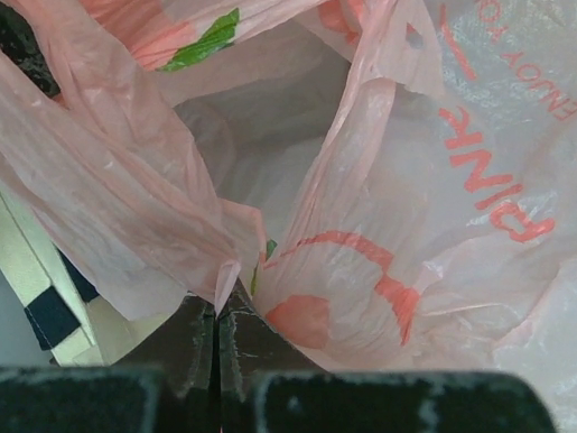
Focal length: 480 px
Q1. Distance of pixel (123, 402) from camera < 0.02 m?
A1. no

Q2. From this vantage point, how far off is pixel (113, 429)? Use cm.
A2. 3.0

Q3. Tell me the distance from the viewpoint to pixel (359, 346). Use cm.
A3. 16.5

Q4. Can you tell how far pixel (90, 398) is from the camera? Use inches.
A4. 1.2

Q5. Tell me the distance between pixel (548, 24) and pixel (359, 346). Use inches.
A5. 6.1

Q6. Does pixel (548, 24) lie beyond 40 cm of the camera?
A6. no

